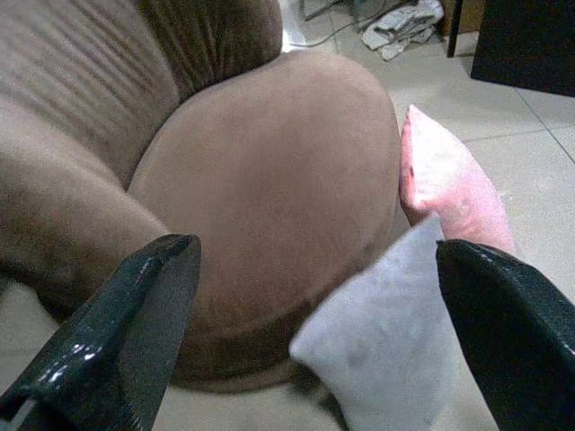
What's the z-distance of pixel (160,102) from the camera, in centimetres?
approximately 80.9 centimetres

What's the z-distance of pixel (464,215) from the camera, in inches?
approximately 26.0 inches

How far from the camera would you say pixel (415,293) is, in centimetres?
approximately 45.9 centimetres

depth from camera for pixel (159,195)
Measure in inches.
approximately 25.9 inches

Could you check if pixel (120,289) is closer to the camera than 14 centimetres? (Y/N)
Y

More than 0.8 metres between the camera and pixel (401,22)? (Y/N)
Y

